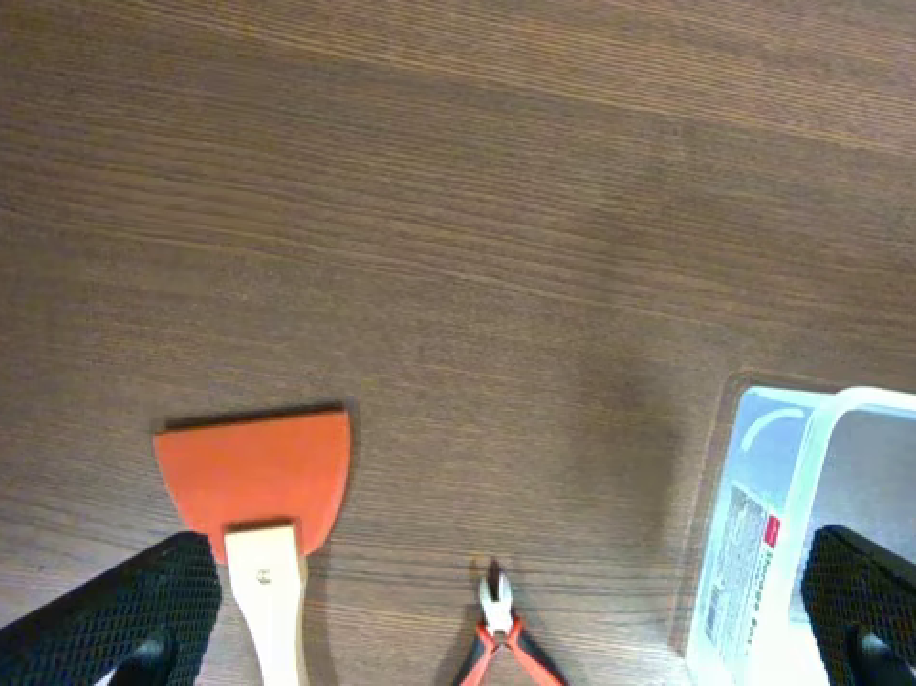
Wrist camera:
Question: offset fingertips→the wooden handle at pixel (266, 562), gripper frame, all three axes
(in m) Count right and up and forward as positive.
Answer: -0.125, -0.163, 0.158

